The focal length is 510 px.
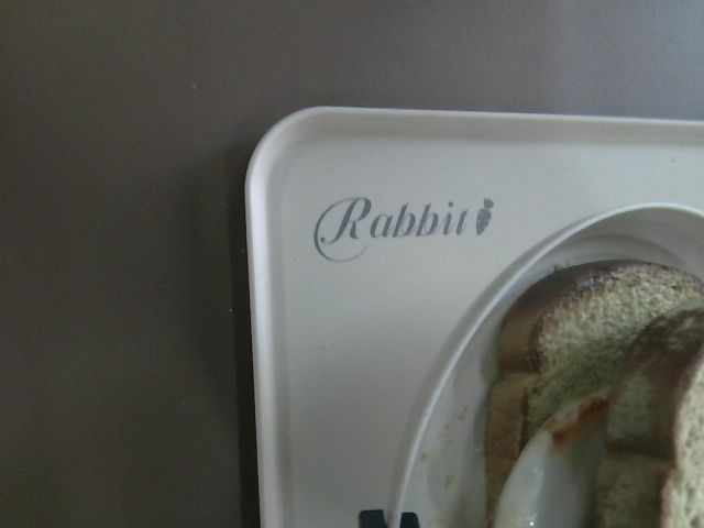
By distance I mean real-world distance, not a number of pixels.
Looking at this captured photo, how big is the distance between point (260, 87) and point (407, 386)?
148mm

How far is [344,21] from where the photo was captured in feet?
0.738

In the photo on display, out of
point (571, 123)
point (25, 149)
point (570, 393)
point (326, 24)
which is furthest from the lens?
point (571, 123)

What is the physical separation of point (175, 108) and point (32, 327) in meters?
0.102

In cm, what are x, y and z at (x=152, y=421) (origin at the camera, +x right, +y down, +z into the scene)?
(-8.2, 6.3, 20.9)

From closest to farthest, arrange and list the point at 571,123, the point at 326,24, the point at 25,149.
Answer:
the point at 25,149, the point at 326,24, the point at 571,123

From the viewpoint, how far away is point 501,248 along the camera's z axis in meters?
0.248

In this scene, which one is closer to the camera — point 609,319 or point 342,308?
point 609,319

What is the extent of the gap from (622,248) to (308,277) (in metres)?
0.127

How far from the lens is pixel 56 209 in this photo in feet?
0.647

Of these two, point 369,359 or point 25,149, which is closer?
point 25,149

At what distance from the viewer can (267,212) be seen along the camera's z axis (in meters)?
0.215

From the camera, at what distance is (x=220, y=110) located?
0.696 feet

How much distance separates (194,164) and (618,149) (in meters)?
0.211

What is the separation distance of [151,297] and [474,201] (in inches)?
5.93

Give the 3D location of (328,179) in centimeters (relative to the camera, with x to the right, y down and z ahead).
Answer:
(-1.1, -3.8, 22.4)

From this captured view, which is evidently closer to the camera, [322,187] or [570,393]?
[570,393]

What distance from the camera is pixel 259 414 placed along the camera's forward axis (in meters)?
0.215

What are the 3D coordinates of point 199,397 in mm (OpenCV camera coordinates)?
(-64, 55, 214)

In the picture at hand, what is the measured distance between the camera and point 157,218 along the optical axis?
20.7 cm

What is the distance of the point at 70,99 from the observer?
0.197 meters

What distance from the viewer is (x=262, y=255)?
214 millimetres

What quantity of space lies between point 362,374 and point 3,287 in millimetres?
148
